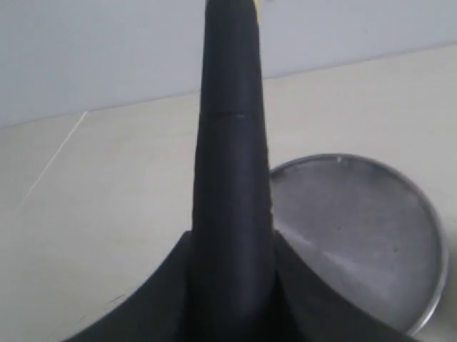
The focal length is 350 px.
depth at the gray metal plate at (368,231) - 31 centimeters.
